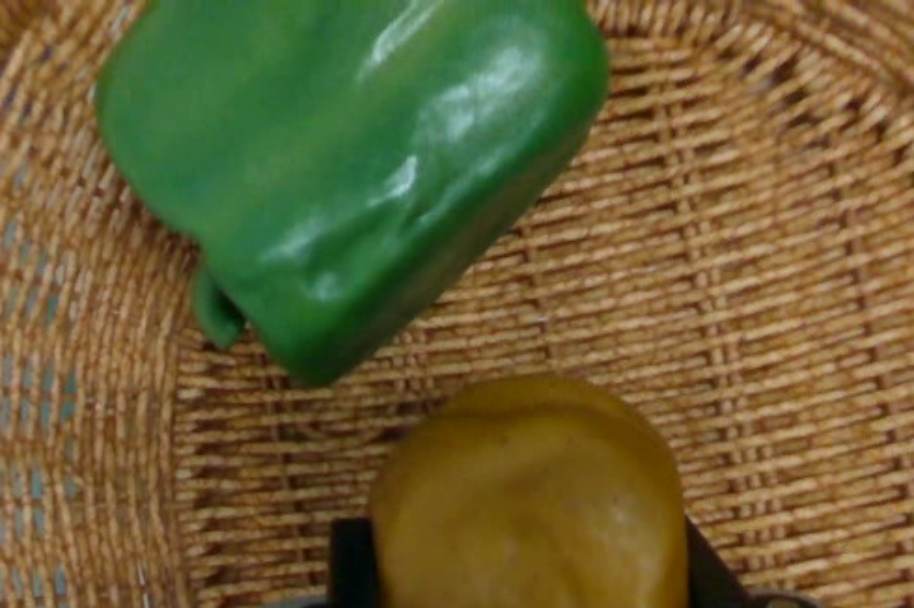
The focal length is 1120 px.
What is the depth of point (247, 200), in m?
0.182
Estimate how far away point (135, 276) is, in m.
0.246
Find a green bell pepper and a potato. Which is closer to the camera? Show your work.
Green bell pepper: at (344, 152), depth ≈ 18.0 cm
Potato: at (540, 562), depth ≈ 16.0 cm
Depths: 16.0 < 18.0
Closer to the camera: potato
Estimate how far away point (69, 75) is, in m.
0.219
